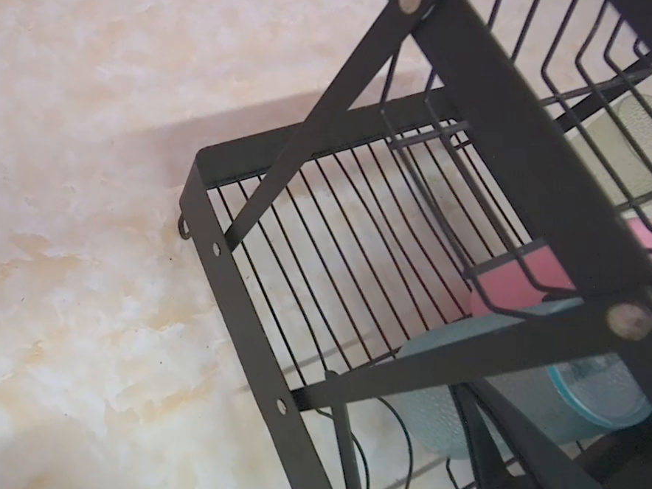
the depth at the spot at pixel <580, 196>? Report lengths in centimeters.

roughly 14.1 cm

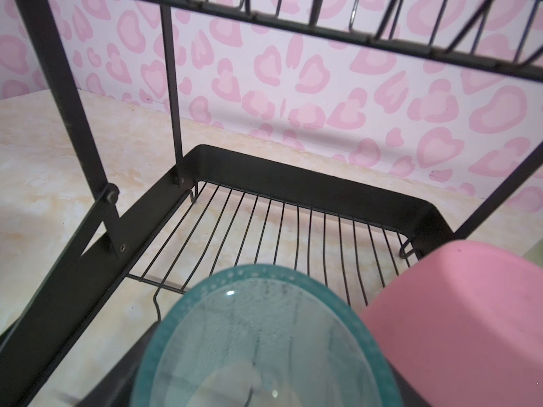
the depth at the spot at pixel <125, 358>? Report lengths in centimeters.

roughly 5.9 cm

